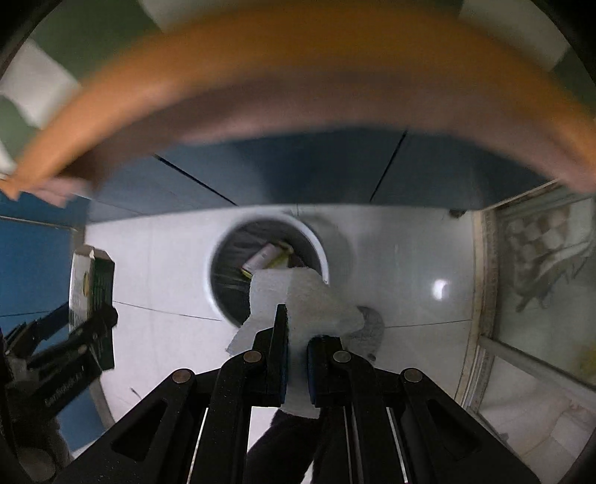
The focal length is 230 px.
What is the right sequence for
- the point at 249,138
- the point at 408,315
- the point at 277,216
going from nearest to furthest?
the point at 249,138 → the point at 277,216 → the point at 408,315

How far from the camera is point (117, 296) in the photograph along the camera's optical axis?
0.733 meters

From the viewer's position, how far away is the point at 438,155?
0.270 metres

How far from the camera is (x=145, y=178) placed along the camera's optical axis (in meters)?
0.351

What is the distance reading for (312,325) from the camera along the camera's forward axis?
0.102 m

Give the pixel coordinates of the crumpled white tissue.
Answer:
(317, 302)

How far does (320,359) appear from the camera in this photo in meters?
0.081

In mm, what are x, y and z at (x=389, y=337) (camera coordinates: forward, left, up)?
(603, -267, -239)

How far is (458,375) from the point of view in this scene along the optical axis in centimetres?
55.7

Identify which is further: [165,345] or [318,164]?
[165,345]

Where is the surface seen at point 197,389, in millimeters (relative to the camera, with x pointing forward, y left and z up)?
(66, 34, -47)

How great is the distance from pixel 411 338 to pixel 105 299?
70.2 centimetres

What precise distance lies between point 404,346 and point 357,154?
555 millimetres

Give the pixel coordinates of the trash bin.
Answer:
(320, 250)

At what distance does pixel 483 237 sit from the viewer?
57.3cm

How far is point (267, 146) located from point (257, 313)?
228 millimetres

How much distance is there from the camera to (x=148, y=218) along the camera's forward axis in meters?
0.728

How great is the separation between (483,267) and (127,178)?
3.187 feet

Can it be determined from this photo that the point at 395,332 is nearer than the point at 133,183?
No
